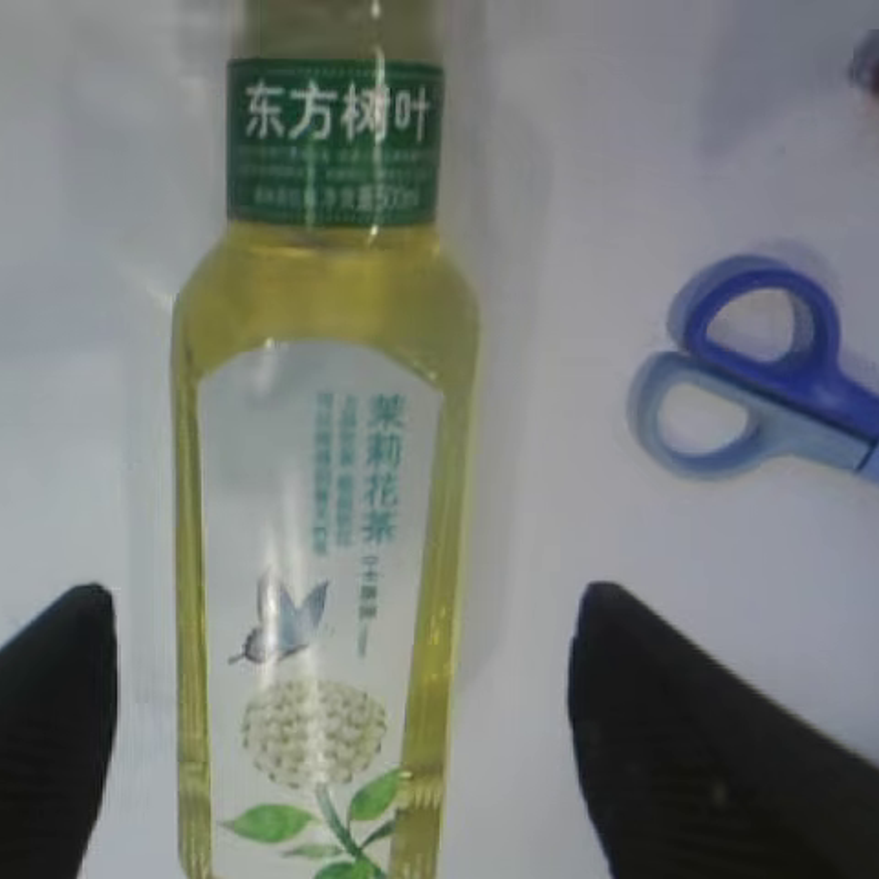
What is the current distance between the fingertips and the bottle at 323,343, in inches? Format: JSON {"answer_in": 2.2}
